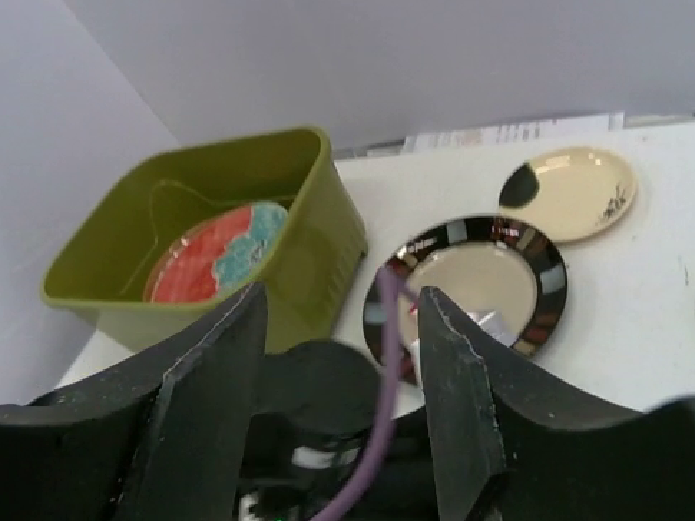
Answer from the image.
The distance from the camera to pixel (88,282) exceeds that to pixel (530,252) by 185 mm.
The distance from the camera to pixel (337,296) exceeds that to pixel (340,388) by 391 mm.
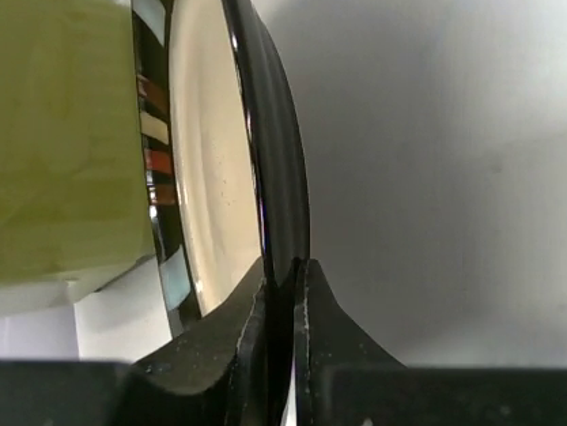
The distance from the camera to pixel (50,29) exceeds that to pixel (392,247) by 168 mm.
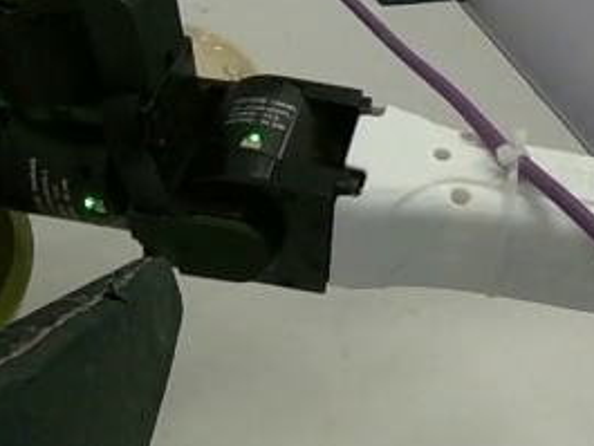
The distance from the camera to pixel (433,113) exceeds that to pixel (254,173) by 533 mm.
